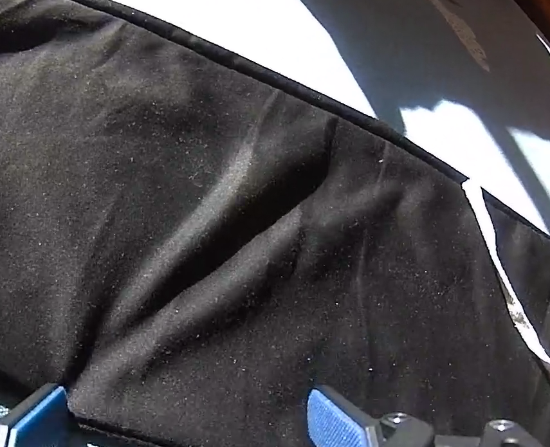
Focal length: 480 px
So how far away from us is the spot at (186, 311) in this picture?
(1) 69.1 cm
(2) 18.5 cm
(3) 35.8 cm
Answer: (2) 18.5 cm
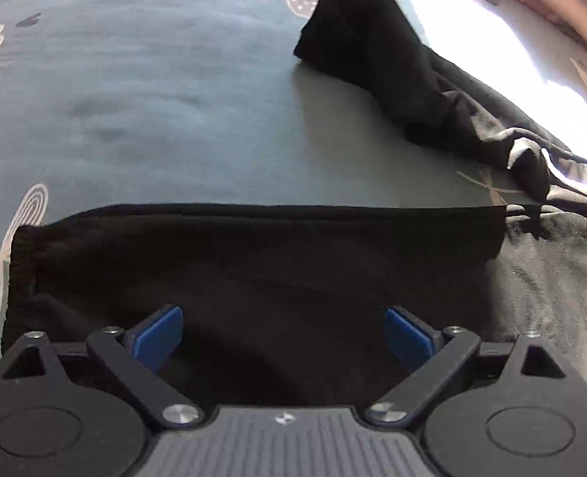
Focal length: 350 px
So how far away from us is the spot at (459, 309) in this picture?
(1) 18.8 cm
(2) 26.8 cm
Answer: (2) 26.8 cm
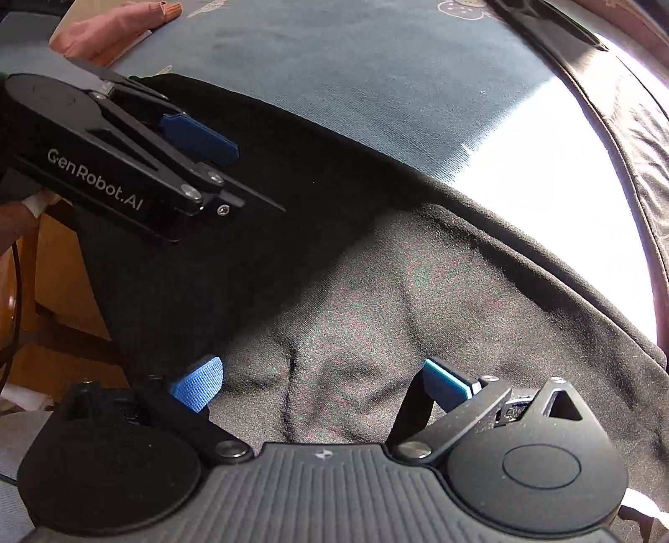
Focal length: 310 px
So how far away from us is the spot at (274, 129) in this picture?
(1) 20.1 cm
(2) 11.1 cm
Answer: (1) 20.1 cm
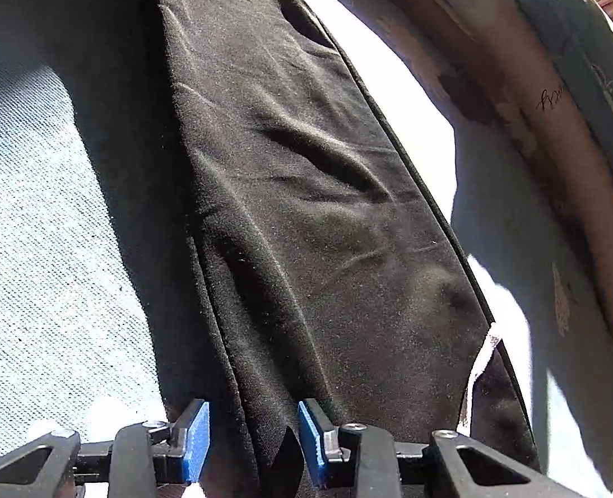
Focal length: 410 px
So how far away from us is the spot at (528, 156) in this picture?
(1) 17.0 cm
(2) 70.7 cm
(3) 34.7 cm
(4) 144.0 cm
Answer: (2) 70.7 cm
